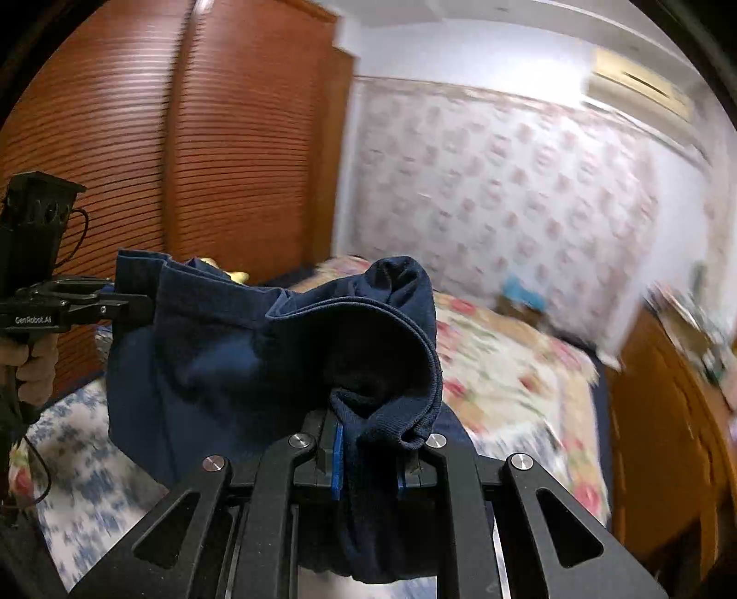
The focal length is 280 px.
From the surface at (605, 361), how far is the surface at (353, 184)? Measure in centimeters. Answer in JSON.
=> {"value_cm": 242.6}
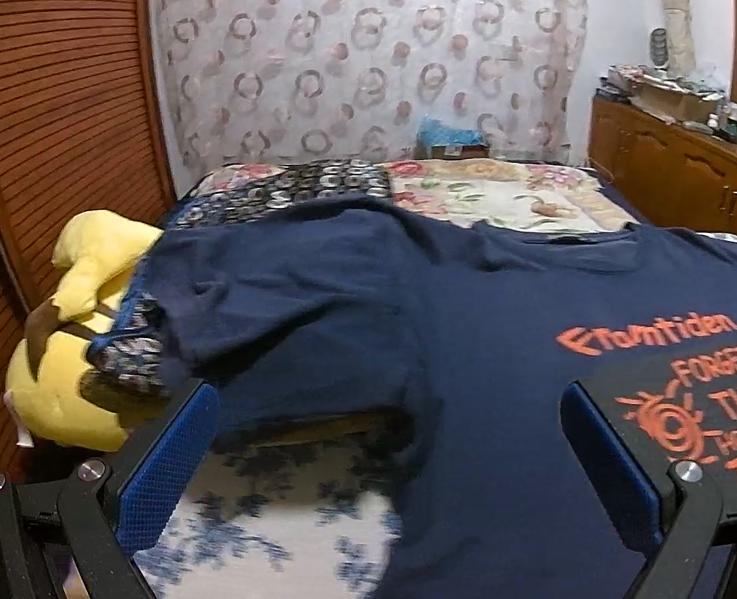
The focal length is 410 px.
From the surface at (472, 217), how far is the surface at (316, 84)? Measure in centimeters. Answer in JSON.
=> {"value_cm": 125.4}
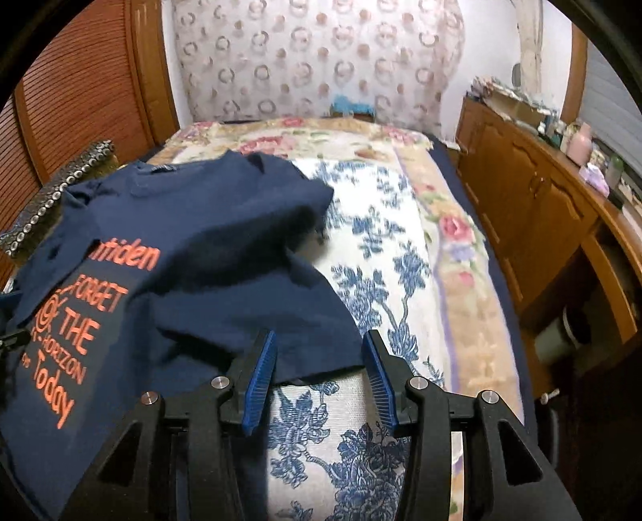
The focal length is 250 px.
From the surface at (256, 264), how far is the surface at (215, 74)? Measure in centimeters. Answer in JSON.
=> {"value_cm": 223.0}
